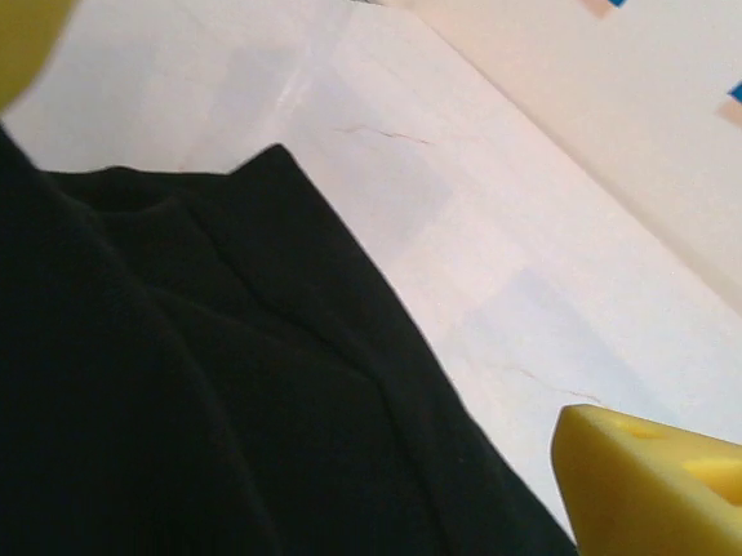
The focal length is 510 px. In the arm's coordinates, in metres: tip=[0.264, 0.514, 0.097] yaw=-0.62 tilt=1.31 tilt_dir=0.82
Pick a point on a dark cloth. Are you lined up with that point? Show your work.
Dark cloth: pixel (281, 439)
Spot straight below the gripper: (201, 545)
Gap right in the picture ~ 0.011 m
Gap up in the picture ~ 0.023 m
Picture right, in the arm's axes = (cos(yaw), sin(yaw)) = (cos(-0.62), sin(-0.62)) = (0.814, -0.581)
Picture up, in the arm's axes = (-sin(yaw), cos(yaw)) = (0.581, 0.814)
Move = gap right * picture right + gap up * picture up = 0.011 * (0.814, -0.581) + 0.023 * (0.581, 0.814) = (0.022, 0.012) m
Goal = tip + move = (0.264, 0.514) + (0.022, 0.012) = (0.286, 0.526) m
Distance to move = sqrt(0.022**2 + 0.012**2) = 0.025 m
Lined up (within 0.02 m)? 0.025 >= 0.02, so no
